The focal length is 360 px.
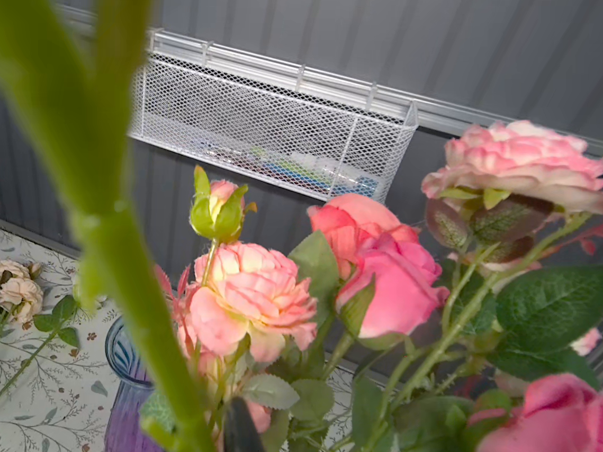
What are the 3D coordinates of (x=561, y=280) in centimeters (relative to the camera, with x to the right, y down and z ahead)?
(11.5, 2.3, 20.0)

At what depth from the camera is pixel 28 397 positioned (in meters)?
0.466

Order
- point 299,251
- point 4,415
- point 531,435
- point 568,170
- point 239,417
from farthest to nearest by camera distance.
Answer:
point 4,415 → point 299,251 → point 568,170 → point 531,435 → point 239,417

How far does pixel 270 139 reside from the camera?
1.657 ft

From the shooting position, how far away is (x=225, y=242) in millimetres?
181

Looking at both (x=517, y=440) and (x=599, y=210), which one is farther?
(x=599, y=210)

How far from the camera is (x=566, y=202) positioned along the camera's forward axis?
201mm

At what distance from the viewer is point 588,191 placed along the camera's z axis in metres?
0.193

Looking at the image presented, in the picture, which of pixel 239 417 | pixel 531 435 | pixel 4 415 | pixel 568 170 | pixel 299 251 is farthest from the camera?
pixel 4 415

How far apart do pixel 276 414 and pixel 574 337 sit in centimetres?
14.5

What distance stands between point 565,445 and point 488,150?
0.383 ft

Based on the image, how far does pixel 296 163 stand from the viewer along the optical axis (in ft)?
1.641

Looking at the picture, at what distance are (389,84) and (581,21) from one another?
19.2 cm

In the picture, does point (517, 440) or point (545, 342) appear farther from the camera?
point (545, 342)

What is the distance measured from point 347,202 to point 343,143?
9.80 inches

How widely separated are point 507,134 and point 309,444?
0.201 metres

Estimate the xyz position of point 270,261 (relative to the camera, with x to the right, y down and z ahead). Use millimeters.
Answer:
(-17, 16, 178)

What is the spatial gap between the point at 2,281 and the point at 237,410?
69.9 centimetres

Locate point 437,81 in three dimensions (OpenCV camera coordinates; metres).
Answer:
(0.165, -0.175, 0.508)

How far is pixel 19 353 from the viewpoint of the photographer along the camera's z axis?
1.663ft

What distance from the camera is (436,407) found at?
207mm

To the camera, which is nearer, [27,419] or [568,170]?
[568,170]

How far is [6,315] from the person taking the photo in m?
0.536
